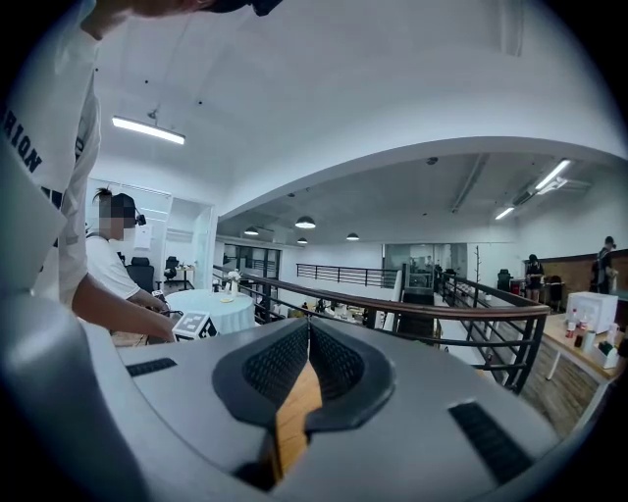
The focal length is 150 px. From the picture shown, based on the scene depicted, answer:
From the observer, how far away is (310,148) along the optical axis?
1526 millimetres

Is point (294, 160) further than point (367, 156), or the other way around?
point (294, 160)

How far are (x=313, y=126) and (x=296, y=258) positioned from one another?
17.051 ft

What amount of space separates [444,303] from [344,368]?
4949mm

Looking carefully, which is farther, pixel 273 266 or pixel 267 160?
pixel 273 266

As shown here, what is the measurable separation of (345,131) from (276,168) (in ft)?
3.417

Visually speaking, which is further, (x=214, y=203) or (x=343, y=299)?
(x=214, y=203)

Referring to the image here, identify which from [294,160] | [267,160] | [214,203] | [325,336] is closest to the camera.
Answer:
[325,336]

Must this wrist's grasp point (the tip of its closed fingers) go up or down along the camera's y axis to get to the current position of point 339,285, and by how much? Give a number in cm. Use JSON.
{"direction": "down", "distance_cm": 143.3}

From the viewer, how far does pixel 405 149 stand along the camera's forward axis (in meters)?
0.957

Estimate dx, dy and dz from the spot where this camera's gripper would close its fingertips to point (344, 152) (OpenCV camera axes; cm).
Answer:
(32.3, -97.2, 115.6)

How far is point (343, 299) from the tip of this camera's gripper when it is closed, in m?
1.128

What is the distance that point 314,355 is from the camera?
9.4cm

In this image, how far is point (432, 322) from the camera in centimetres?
317.9

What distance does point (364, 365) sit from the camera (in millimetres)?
53

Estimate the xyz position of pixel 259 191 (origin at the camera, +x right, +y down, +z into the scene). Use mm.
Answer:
(-774, -839, 2057)

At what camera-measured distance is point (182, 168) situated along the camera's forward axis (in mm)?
2125

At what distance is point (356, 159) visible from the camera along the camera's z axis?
1.185 metres

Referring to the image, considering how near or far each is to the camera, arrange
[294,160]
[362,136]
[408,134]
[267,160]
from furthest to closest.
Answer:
[267,160]
[294,160]
[362,136]
[408,134]

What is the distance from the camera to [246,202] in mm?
2278

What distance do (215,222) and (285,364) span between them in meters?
3.489

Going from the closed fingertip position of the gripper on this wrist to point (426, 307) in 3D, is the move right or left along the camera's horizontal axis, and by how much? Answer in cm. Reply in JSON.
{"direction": "right", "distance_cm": 75.5}

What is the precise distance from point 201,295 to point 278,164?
76.21 inches

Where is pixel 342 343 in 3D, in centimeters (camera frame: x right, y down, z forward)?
(1.6, 4.9, 6.8)

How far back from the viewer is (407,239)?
440.9 cm

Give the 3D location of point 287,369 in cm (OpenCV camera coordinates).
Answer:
(-1.5, 7.4, 7.6)

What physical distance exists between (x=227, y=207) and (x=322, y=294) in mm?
2646
